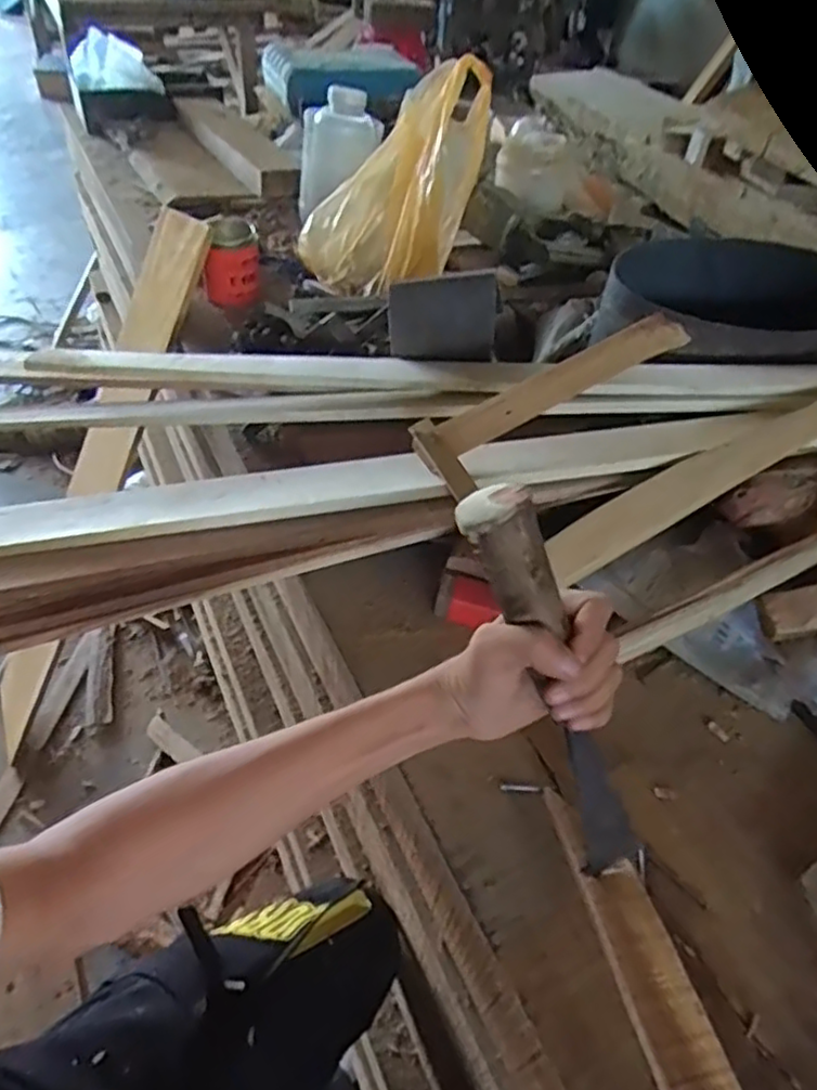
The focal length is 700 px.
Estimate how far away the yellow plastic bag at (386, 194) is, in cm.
94.0
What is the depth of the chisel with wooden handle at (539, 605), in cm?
37.8
